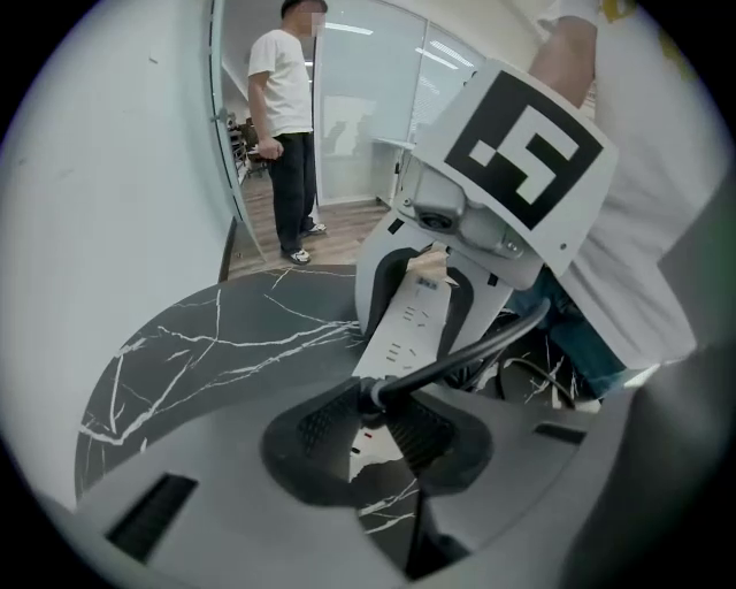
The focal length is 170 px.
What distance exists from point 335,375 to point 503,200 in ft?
0.512

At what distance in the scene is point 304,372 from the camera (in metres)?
0.136

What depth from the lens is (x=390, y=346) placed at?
12.8cm

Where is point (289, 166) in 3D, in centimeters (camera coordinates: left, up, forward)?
(45.6, 74.3, 81.1)

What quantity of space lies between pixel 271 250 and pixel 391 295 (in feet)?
4.945

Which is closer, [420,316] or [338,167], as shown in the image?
[420,316]

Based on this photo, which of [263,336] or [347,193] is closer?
[263,336]

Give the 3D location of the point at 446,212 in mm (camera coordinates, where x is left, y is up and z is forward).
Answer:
(-31, 33, 62)

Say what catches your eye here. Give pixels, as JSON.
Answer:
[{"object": "plug", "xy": [372, 394]}]

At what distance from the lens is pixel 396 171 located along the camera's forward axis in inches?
69.03

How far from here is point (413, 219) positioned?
91 mm

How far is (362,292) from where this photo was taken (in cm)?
13.1

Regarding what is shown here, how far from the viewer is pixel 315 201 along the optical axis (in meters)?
1.836

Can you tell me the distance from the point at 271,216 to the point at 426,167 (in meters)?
2.152

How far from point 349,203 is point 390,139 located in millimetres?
912

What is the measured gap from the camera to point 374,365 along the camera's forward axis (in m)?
0.118

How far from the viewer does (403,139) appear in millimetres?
1640

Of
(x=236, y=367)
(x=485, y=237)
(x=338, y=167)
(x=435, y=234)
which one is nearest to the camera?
(x=485, y=237)
